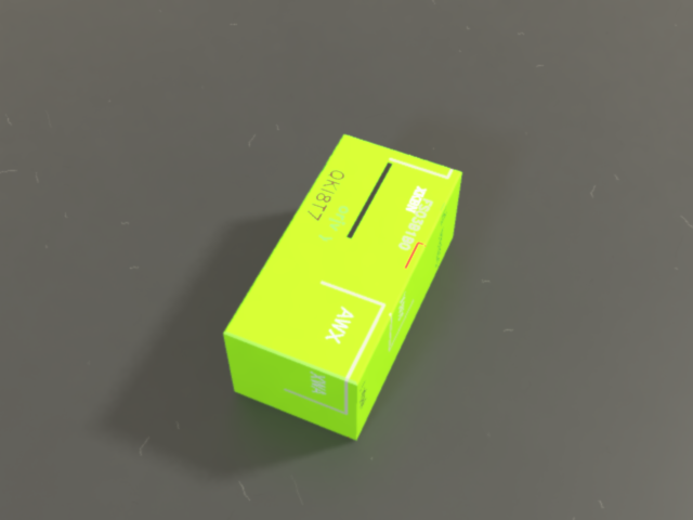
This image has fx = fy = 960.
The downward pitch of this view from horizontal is 54°.
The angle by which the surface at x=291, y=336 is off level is 0°.
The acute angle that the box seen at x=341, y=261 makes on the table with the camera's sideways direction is 66°.
